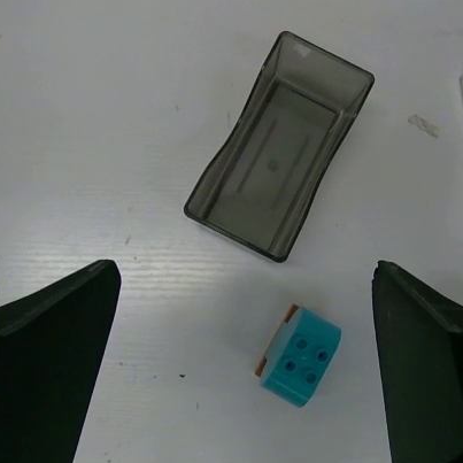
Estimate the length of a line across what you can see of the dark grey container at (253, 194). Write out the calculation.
True size ≈ 16.3 cm
Edges: (232, 238), (327, 51)
Apparent size = sqrt((327 - 232)^2 + (238 - 51)^2) = 210 px
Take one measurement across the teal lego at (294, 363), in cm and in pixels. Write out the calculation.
True size ≈ 6.0 cm
Edges: (278, 395), (319, 316)
Apparent size = sqrt((319 - 278)^2 + (395 - 316)^2) = 89 px
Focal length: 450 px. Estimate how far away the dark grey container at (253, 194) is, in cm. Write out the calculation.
Distance from the camera = focal length * true size / apparent size = 450 * 16.3 / 210 = 34.9 cm
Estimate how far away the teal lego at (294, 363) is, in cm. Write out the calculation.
Distance from the camera = focal length * true size / apparent size = 450 * 6.0 / 89 = 30.3 cm
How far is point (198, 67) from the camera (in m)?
0.397
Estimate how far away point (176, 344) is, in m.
0.361
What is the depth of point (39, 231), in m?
0.367
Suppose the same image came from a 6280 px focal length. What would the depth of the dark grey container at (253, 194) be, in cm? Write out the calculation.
Distance from the camera = focal length * true size / apparent size = 6280 * 16.3 / 210 = 487.4 cm
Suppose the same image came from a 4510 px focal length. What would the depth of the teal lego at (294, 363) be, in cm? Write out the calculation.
Distance from the camera = focal length * true size / apparent size = 4510 * 6.0 / 89 = 304.0 cm
